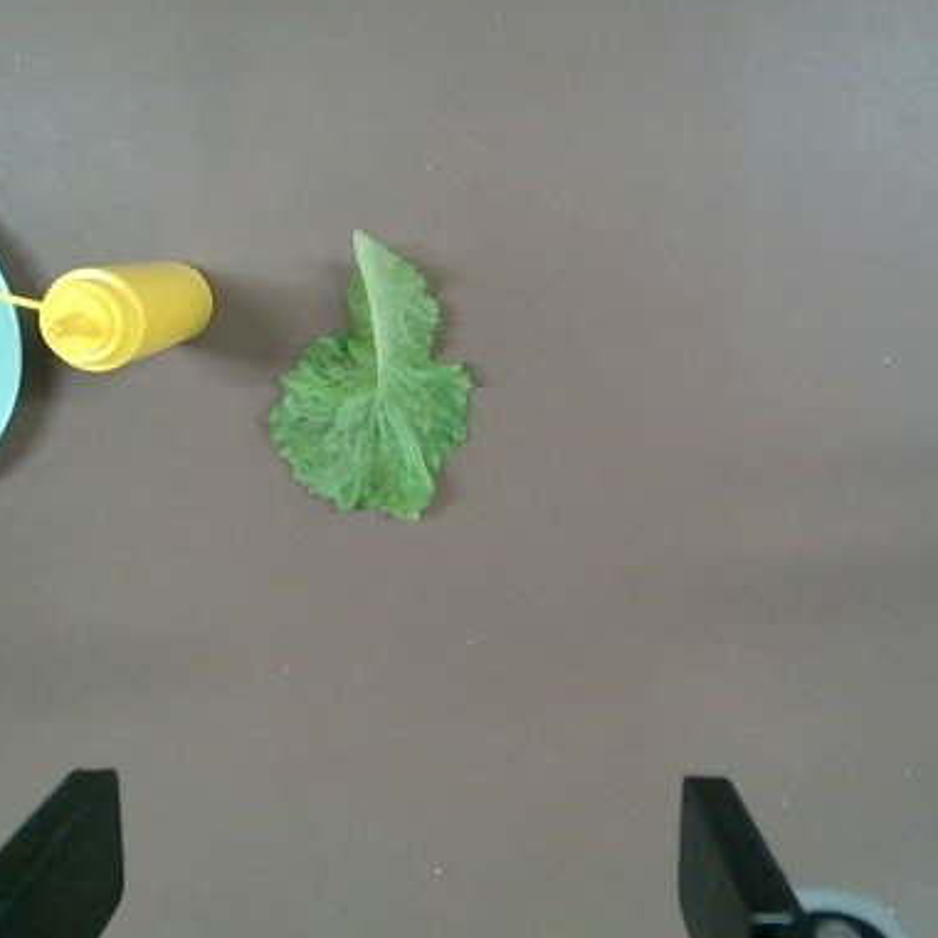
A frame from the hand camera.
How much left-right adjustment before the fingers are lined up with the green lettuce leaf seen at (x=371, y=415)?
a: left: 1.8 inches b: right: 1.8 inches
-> a
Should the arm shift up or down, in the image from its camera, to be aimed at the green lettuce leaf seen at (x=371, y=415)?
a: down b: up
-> b
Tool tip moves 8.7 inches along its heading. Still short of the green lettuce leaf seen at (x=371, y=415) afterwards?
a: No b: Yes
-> b
